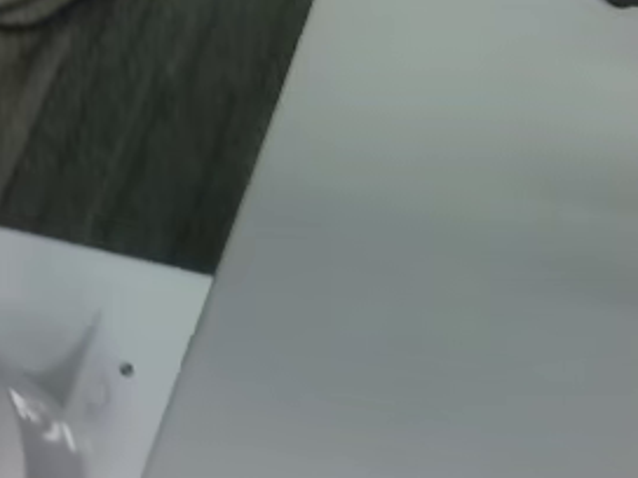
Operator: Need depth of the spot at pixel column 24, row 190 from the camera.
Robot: About 131.4 centimetres.
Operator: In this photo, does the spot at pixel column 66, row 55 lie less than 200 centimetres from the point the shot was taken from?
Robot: yes
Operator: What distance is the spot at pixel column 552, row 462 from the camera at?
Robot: That's 27.2 centimetres.
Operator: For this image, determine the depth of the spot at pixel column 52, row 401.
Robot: Estimated at 76.0 centimetres.
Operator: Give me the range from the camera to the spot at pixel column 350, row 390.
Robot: It's roughly 28.5 centimetres from the lens.
